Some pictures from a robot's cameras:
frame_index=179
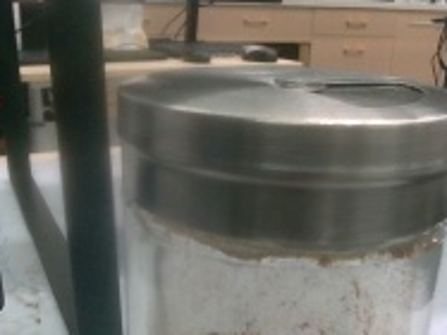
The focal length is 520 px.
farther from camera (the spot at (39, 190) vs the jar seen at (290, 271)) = the spot at (39, 190)
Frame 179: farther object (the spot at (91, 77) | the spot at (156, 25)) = the spot at (156, 25)
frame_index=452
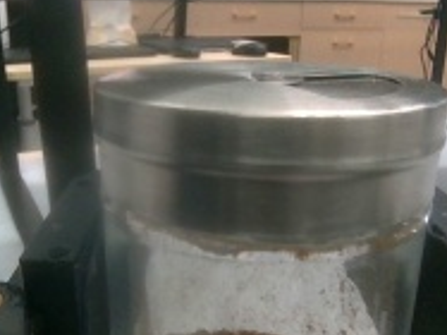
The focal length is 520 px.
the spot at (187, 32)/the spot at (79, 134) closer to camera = the spot at (79, 134)
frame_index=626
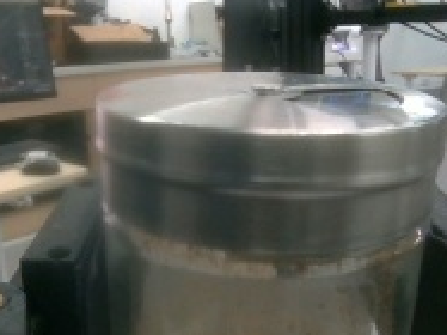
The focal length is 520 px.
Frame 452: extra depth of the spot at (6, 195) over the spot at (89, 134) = 0.162m
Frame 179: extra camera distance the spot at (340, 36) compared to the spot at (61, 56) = 2.700m
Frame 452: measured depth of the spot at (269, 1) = 2.672m
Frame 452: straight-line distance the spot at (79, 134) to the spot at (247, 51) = 1.381m
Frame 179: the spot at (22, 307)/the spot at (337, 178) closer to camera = the spot at (337, 178)
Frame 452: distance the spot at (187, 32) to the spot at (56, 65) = 2.479m
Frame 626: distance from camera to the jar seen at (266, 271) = 0.055m
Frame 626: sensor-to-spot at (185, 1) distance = 3.551m
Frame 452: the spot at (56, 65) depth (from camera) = 0.136m
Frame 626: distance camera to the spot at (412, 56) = 5.388m
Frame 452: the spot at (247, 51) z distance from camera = 1.485m
